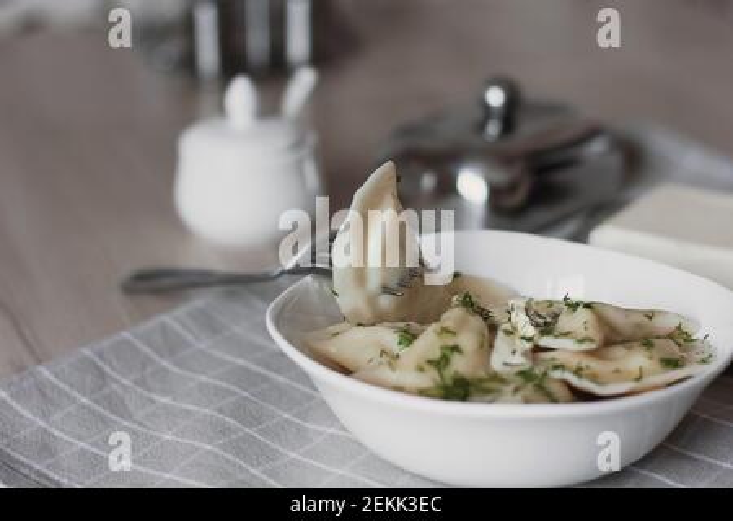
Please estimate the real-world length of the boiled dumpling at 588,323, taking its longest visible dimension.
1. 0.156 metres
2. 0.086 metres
2
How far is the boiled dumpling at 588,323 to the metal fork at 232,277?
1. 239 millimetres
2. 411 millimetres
1
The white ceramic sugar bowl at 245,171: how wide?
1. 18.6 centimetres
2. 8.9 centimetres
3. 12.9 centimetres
2
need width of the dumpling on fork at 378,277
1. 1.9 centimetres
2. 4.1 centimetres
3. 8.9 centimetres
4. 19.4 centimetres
2
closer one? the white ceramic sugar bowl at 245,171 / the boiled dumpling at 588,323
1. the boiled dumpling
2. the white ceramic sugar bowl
1
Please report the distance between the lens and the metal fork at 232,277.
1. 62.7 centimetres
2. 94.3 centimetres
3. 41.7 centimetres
2
